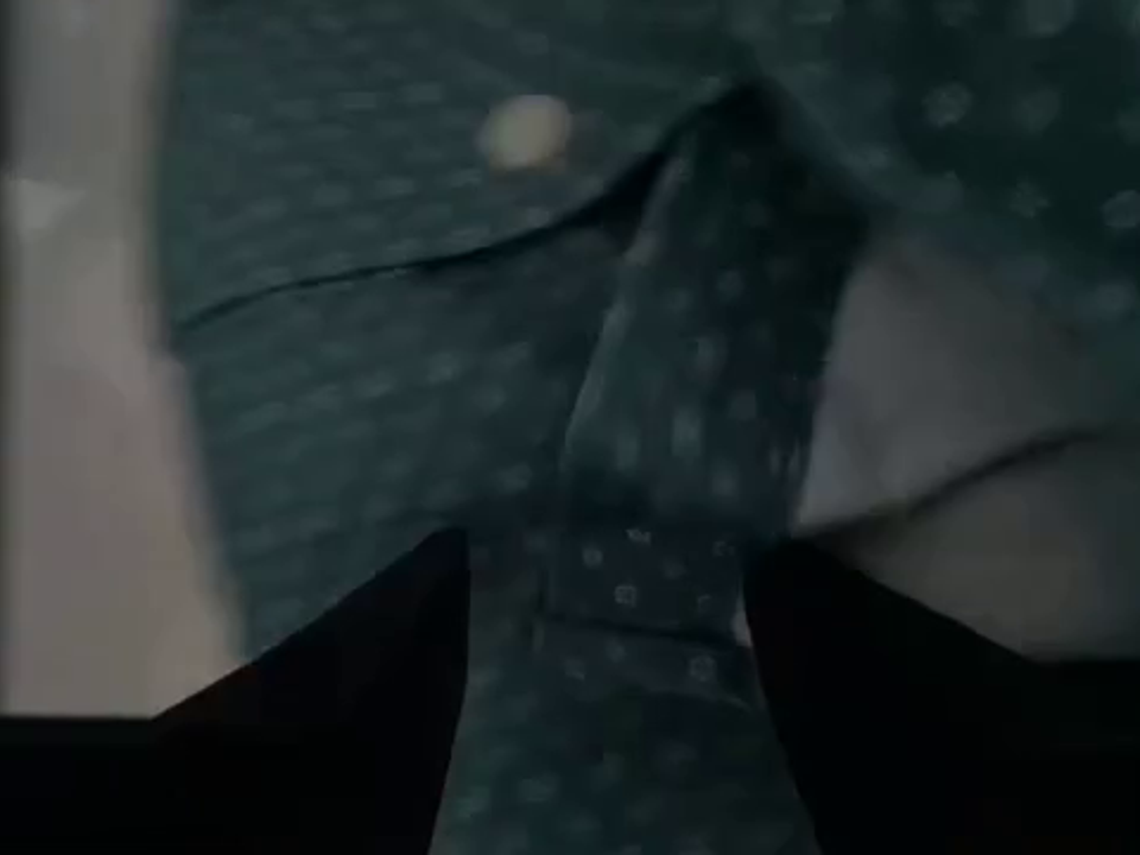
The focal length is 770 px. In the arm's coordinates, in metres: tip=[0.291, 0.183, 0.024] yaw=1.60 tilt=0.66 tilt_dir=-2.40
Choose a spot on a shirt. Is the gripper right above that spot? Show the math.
Shirt: pixel (659, 535)
Going straight down, the gripper lands at: (620, 560)
Gap right in the image ≈ 0.006 m
Gap up in the image ≈ 0.004 m
Image right, in the arm's axes = (cos(yaw), sin(yaw)) = (cos(1.60), sin(1.60)) = (-0.029, 1.000)
Image up, in the arm's axes = (-sin(yaw), cos(yaw)) = (-1.000, -0.029)
Move = gap right × image right + gap up × image up = 0.006 × (-0.029, 1.000) + 0.004 × (-1.000, -0.029) = (-0.004, 0.006) m
New position = tip + move = (0.291, 0.183) + (-0.004, 0.006) = (0.287, 0.189) m
Length of the move = √((-0.004)² + 0.006²) = 0.007 m
Lined up (within 0.02 m)? 0.007 < 0.02, so yes
